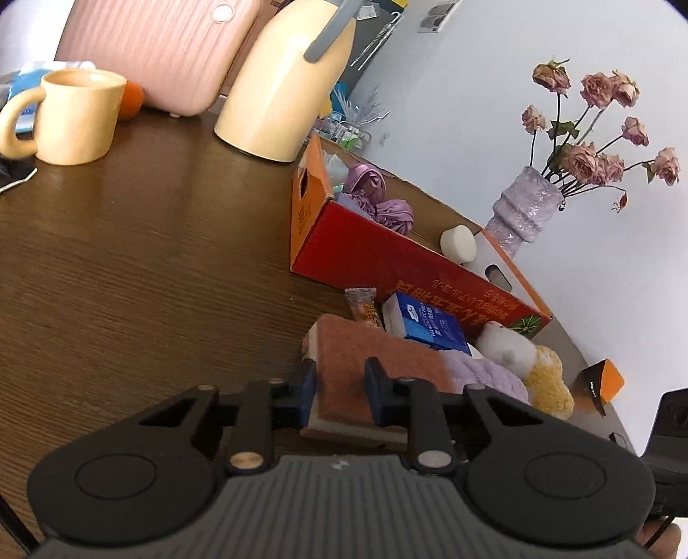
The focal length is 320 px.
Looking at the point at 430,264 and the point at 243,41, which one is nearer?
the point at 430,264

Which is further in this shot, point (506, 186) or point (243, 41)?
point (506, 186)

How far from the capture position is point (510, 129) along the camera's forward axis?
0.992 m

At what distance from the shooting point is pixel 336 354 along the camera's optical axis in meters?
0.160

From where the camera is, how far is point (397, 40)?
2051 millimetres

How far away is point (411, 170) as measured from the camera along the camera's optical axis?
4.945 ft

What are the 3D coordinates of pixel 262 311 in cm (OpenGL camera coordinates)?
(-5.3, -1.5, -21.0)

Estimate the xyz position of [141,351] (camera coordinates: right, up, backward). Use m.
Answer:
(-0.103, -0.032, -0.139)

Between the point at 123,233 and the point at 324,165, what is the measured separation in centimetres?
17.3

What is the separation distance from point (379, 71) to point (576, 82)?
1.900 metres

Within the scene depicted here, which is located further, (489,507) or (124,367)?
(124,367)

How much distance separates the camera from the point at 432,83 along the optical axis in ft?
4.925

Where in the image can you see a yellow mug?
(73, 116)

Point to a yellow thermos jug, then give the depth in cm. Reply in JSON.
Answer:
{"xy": [284, 86], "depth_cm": 35.2}

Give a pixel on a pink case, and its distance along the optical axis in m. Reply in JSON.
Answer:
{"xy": [159, 47], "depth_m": 0.292}

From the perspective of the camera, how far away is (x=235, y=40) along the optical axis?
0.323 meters

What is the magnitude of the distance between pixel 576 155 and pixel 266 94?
20.59 inches

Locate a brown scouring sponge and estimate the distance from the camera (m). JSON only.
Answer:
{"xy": [345, 358], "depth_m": 0.160}

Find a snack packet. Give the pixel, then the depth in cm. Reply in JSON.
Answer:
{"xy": [366, 308], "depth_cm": 25.3}

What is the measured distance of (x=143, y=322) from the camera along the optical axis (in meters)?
0.152

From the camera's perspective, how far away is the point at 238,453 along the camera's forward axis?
61 mm

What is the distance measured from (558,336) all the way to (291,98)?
68.2 centimetres
